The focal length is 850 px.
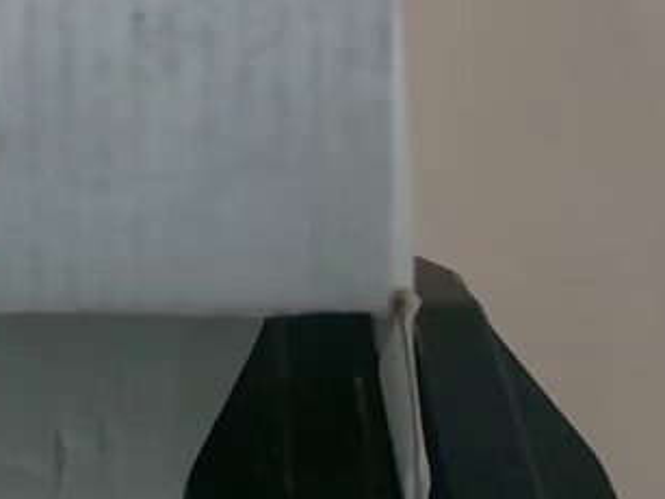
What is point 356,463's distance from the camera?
0.206 feet

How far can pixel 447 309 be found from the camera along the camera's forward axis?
74 millimetres

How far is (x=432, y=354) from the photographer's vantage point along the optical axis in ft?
0.227

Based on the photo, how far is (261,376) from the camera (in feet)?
0.222

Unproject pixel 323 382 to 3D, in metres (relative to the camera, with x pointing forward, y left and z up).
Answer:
(0.067, 0.001, -0.010)

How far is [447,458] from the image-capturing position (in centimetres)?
6.3

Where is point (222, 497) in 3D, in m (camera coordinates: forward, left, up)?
(0.061, 0.008, -0.018)

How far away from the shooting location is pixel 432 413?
0.065 metres

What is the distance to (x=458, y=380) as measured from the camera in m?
0.068

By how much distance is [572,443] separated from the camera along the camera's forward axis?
67 millimetres

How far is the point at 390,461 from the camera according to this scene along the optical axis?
6.5cm
